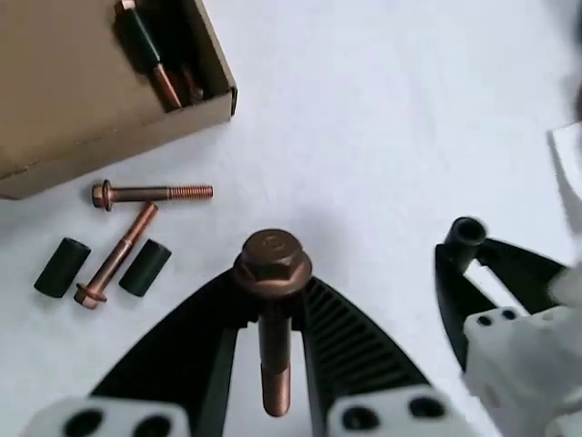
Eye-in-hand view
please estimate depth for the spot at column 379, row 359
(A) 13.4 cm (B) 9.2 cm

B

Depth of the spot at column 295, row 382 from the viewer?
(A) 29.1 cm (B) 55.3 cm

A

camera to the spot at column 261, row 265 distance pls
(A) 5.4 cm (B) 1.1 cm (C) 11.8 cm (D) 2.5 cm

C

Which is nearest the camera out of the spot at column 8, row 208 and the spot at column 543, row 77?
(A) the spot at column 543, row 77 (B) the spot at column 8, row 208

B

